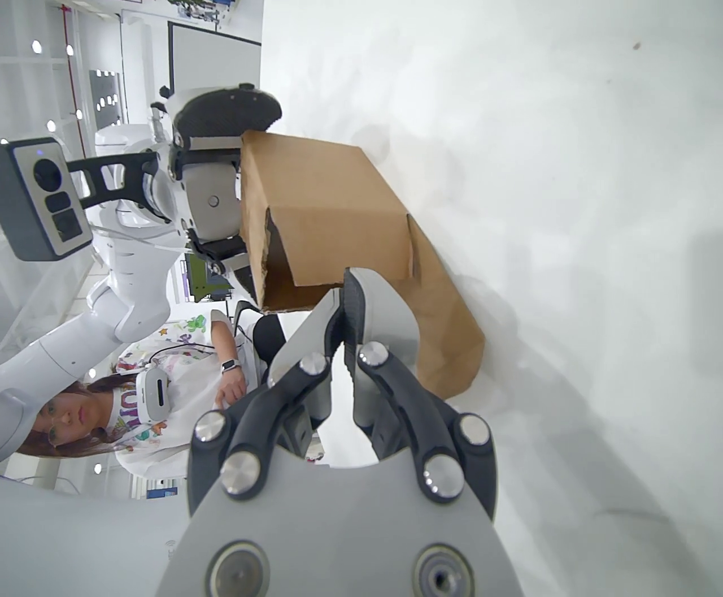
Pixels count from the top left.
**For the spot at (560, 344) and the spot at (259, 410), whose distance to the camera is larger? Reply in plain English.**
I'd go with the spot at (560, 344).

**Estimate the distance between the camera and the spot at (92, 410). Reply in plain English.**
I'd say 653 mm.

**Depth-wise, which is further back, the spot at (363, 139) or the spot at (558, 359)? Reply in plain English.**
Probably the spot at (363, 139).

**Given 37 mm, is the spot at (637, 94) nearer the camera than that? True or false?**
false

